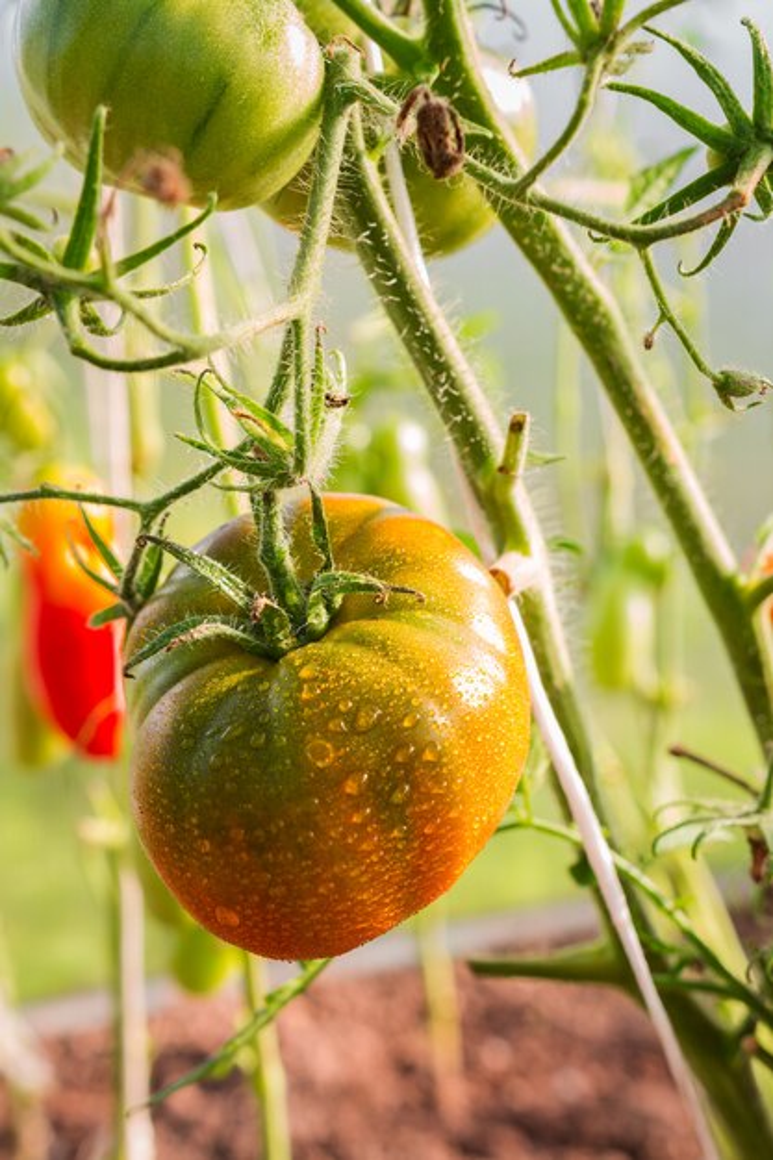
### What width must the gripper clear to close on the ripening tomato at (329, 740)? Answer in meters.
Maybe 0.082 m.

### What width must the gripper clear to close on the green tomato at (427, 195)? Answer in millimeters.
Around 59 mm across.

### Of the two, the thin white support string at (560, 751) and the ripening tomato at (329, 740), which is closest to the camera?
The ripening tomato.

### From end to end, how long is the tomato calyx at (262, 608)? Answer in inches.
2.1 in end to end.

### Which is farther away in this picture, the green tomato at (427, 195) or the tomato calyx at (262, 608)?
The green tomato is the more distant one.

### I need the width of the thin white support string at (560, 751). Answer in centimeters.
Just about 0.4 cm.

